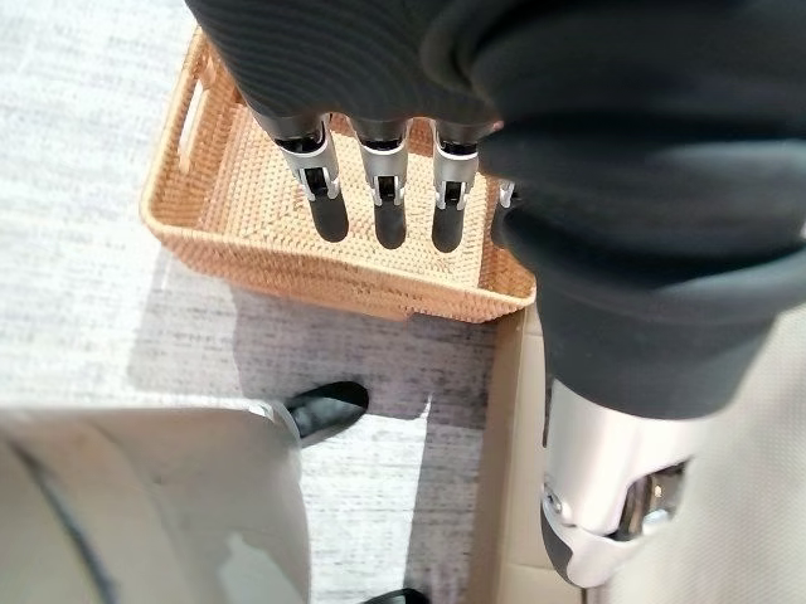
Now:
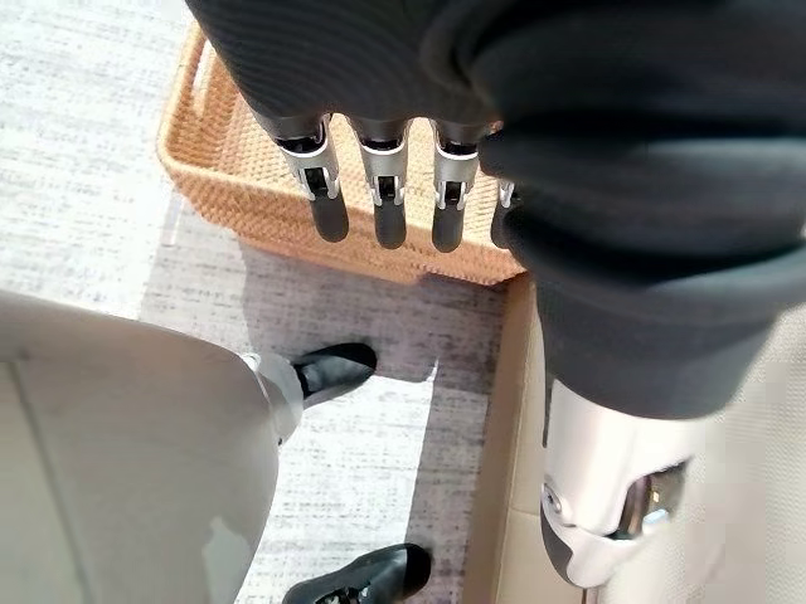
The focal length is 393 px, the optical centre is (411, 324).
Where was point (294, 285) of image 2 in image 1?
[284, 325]
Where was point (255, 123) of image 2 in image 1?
[242, 172]
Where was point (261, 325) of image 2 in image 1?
[251, 367]
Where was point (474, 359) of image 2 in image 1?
[467, 393]
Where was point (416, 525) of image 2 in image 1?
[413, 569]
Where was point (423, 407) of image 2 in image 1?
[417, 445]
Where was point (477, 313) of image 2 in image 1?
[470, 346]
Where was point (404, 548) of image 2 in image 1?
[402, 594]
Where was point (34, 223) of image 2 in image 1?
[27, 272]
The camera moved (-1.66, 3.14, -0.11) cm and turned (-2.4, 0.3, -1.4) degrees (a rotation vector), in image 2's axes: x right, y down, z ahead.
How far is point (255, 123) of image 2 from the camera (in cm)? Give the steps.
In image 1: (242, 172)
Lens distortion: small
Corrected for the turn = (242, 172) rotated by (2.4, -0.3, 1.4) degrees = (241, 148)
Shift in y = 148 - 123 = 25 px
Pixels from centre = 148 - 324 = -176 px
Depth = (focal length × move down - pixels from centre × move ahead) / shift = (393 × 3.14 - (-176) × (-0.11)) / 25 = (1234.02 - 19.36) / 25 = 1214.66 / 25 = 48.6 cm
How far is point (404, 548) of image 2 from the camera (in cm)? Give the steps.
In image 1: (402, 594)
Lens distortion: small
Corrected for the turn = (402, 594) rotated by (2.4, -0.3, 1.4) degrees = (394, 570)
Shift in y = 570 - 548 = 22 px
Pixels from centre = 570 - 324 = 246 px
Depth = (focal length × move down - pixels from centre × move ahead) / shift = (393 × 3.14 - 246 × (-0.11)) / 22 = (1234.02 - (-27.06)) / 22 = 1261.08 / 22 = 57.3 cm
